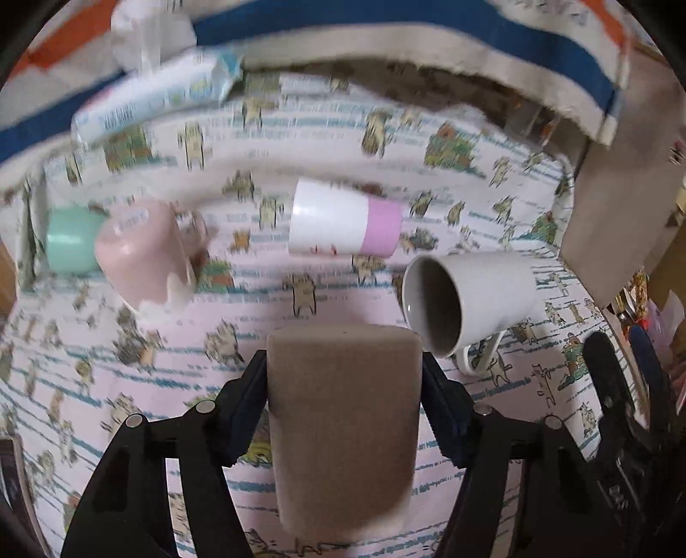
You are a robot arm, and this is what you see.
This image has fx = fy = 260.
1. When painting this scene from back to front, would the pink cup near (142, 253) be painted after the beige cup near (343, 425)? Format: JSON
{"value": "no"}
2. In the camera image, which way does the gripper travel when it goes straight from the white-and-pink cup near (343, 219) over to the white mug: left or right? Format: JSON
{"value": "right"}
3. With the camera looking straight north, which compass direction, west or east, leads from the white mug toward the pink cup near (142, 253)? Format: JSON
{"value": "west"}
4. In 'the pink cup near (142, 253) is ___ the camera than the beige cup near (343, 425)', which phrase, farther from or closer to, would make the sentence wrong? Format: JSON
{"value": "closer to"}
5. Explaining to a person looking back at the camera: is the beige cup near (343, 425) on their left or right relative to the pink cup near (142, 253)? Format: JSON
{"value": "left"}
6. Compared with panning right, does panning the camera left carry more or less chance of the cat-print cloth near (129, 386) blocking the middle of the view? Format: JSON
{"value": "more"}
